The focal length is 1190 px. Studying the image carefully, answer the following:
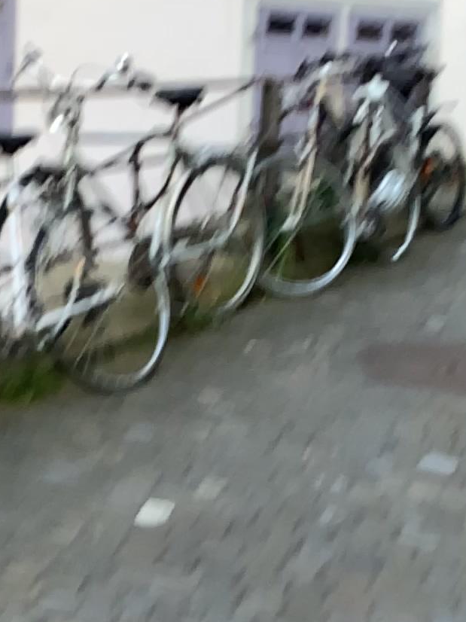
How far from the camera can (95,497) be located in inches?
124

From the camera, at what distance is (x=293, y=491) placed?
326 cm

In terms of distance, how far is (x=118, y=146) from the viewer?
4340mm

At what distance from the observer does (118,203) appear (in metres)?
4.23

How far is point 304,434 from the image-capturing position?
3.67 meters

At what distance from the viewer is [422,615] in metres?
2.65

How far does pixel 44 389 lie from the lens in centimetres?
396

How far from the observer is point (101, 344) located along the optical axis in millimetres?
4396
